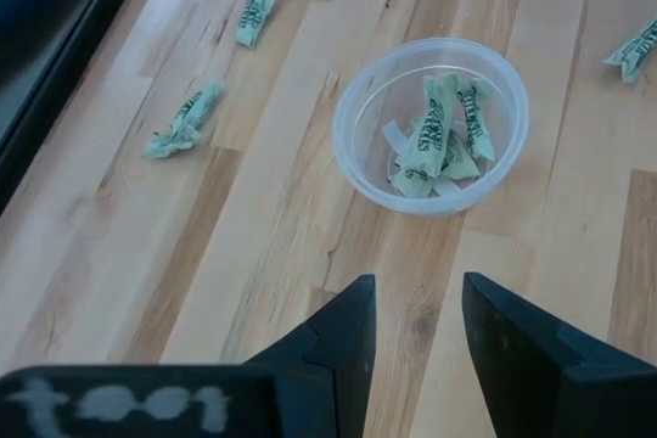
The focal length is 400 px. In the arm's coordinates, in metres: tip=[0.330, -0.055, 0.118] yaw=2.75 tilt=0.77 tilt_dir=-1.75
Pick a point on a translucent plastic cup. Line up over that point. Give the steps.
Translucent plastic cup: at (382, 99)
Spot straight below the gripper: (451, 340)
Error right in the image ≈ -0.032 m
Error up in the image ≈ 0.143 m
Image right, in the arm's axes = (cos(yaw), sin(yaw)) = (cos(2.75), sin(2.75)) = (-0.924, 0.382)
Image up, in the arm's axes = (-sin(yaw), cos(yaw)) = (-0.382, -0.924)
Move = error right × image right + error up × image up = -0.032 × (-0.924, 0.382) + 0.143 × (-0.382, -0.924) = (-0.025, -0.144) m
Target = tip + move = (0.330, -0.055) + (-0.025, -0.144) = (0.305, -0.199) m
Distance to move = √((-0.025)² + (-0.144)²) = 0.146 m
Lined up to begin with (within 0.02 m)? 0.146 ≥ 0.02, so no
